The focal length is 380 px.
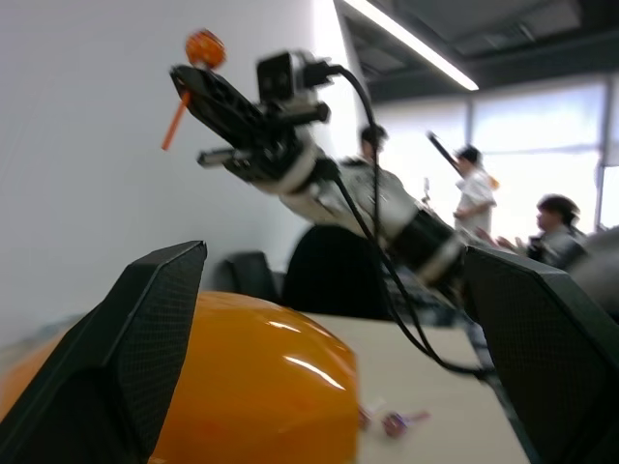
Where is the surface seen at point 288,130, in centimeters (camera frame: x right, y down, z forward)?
(-1.7, -8.5, 31.6)

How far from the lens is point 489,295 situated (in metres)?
0.09

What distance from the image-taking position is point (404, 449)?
0.41 meters

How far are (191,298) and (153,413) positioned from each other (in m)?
0.03

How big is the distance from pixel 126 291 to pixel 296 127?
0.27m

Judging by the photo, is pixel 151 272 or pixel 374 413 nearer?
pixel 151 272

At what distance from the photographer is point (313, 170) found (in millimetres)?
347

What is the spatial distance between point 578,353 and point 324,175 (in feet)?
0.98

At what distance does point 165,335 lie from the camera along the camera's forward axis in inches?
2.96

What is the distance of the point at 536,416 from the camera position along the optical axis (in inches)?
2.82

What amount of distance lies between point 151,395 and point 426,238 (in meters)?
0.32

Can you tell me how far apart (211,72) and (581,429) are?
28.4cm

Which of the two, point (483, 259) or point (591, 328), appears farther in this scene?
point (483, 259)

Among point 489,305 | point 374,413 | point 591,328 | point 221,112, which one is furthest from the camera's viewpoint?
point 374,413

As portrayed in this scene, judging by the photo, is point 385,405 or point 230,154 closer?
point 230,154

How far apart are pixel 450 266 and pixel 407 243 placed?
4.4 centimetres

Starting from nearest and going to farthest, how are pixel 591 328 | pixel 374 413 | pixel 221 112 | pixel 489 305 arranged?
pixel 591 328 → pixel 489 305 → pixel 221 112 → pixel 374 413

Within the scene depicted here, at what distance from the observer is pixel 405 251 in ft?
1.20

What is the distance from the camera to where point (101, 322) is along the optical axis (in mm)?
61

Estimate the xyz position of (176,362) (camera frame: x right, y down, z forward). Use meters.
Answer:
(-0.029, 0.028, 0.082)

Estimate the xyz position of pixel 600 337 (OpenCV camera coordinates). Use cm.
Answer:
(4.6, 1.7, 6.0)

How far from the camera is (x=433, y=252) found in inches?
13.86

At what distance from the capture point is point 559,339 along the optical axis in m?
0.07
